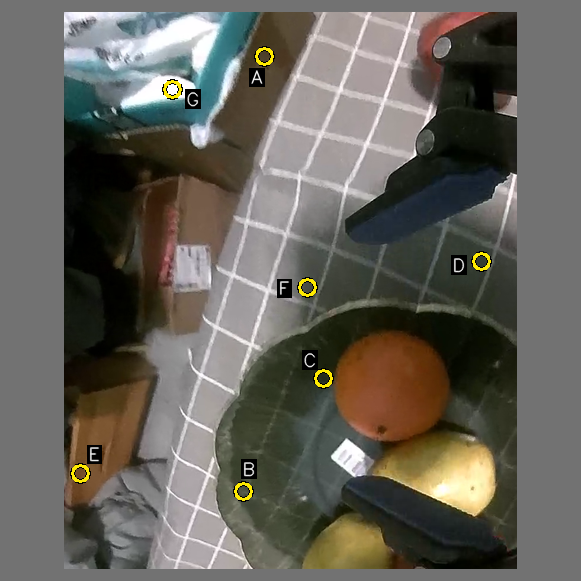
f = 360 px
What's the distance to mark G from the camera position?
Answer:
approximately 0.380 metres
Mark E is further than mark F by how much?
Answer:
approximately 0.377 metres
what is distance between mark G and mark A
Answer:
approximately 0.117 metres
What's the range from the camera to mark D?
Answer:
approximately 0.193 metres
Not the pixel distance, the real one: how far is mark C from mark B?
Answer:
approximately 0.120 metres
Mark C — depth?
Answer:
approximately 0.241 metres
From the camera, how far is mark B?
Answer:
approximately 0.261 metres
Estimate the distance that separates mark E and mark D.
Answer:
approximately 0.818 metres
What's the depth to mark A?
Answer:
approximately 0.388 metres
